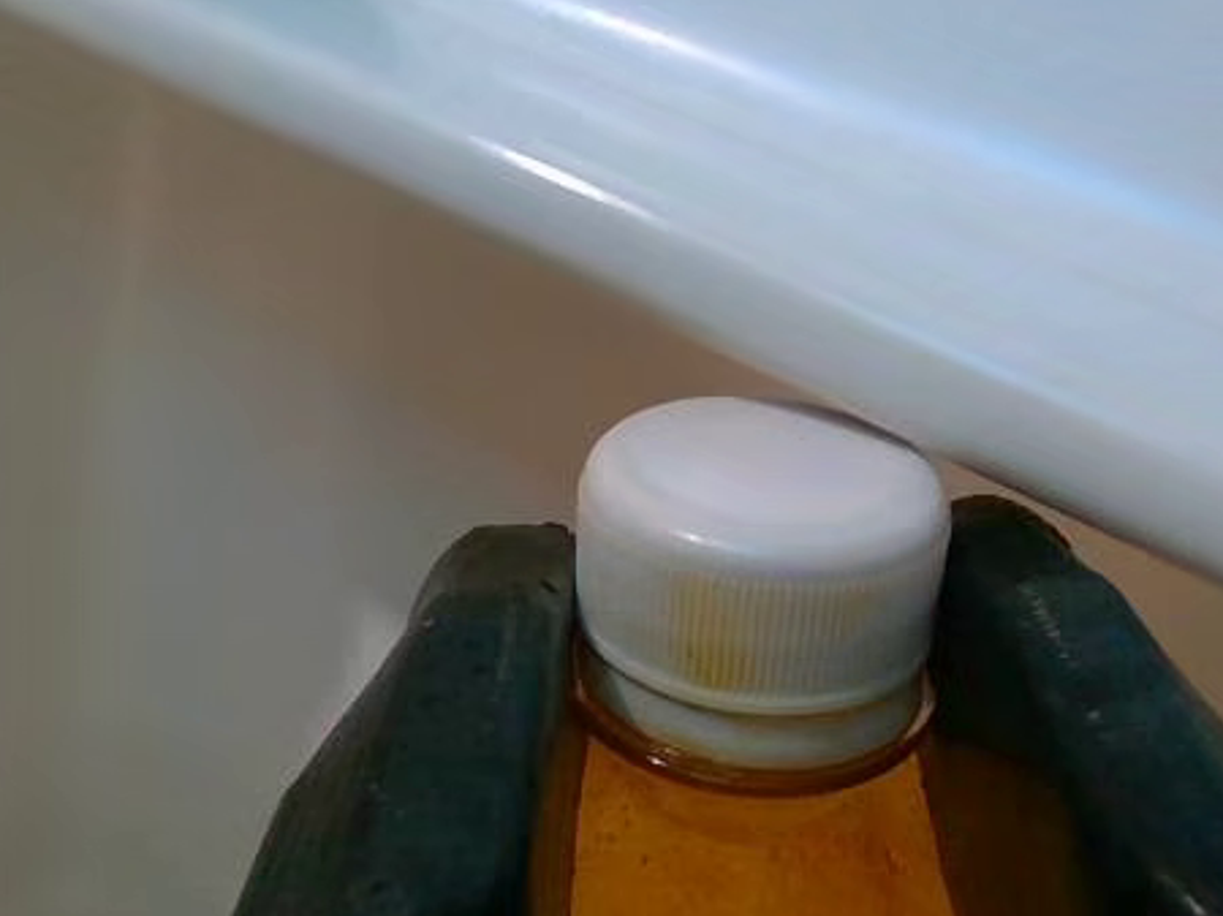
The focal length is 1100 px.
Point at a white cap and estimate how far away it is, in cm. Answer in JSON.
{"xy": [762, 539], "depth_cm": 7.2}
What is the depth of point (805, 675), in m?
0.073
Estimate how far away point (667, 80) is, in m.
0.125
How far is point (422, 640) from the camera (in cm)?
7.1
